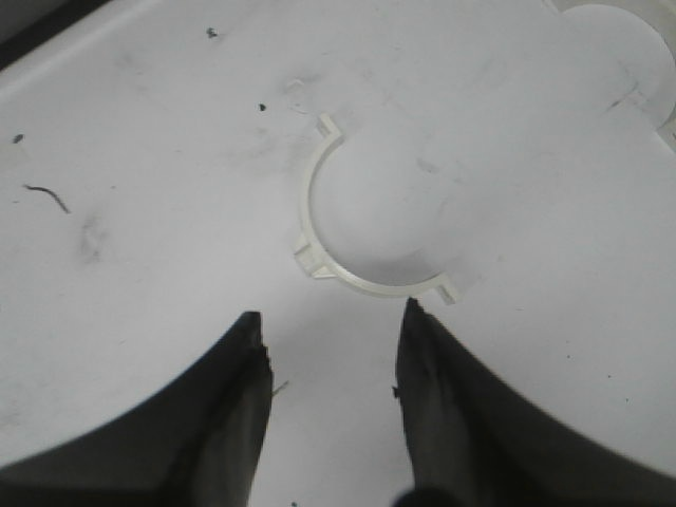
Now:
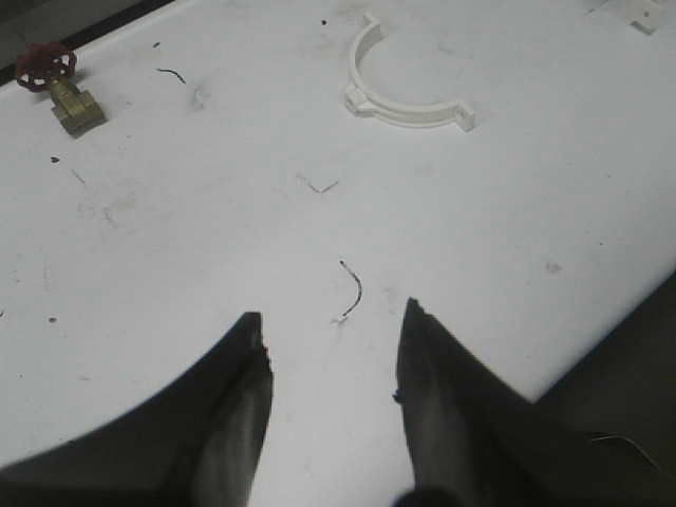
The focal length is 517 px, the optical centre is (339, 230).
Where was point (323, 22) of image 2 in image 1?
[262, 107]
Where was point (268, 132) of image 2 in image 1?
[192, 302]
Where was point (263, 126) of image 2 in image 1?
[184, 291]
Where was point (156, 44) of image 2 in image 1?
[18, 138]
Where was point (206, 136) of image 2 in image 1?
[105, 309]
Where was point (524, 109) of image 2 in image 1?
[518, 269]
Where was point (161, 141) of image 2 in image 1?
[42, 316]
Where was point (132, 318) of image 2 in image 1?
out of view
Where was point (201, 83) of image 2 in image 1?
[92, 215]
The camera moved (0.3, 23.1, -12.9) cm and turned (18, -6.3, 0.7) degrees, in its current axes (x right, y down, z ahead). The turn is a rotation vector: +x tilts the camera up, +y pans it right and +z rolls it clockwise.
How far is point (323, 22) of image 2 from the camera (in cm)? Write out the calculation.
Same point in image 1: (262, 107)
Lens distortion: small
Corrected for the turn = (262, 107) rotated by (-18, 6.3, -0.7) degrees = (321, 273)
Parallax in y = 273 - 22 = 251 px
Pixels from centre = 273 - 230 = 43 px
Depth = (focal length * move down - pixels from centre * move ahead) / parallax = (517 * 23.1 - 43 * (-12.9)) / 251 = (11942.7 - (-554.7)) / 251 = 12497.4 / 251 = 49.8 cm
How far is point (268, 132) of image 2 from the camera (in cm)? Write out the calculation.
Same point in image 1: (192, 302)
Lens distortion: small
Corrected for the turn = (192, 302) rotated by (-18, 6.3, -0.7) degrees = (243, 479)
Parallax in y = 479 - 132 = 347 px
Pixels from centre = 479 - 230 = 249 px
Depth = (focal length * move down - pixels from centre * move ahead) / parallax = (517 * 23.1 - 249 * (-12.9)) / 347 = (11942.7 - (-3212.1)) / 347 = 15154.8 / 347 = 43.7 cm
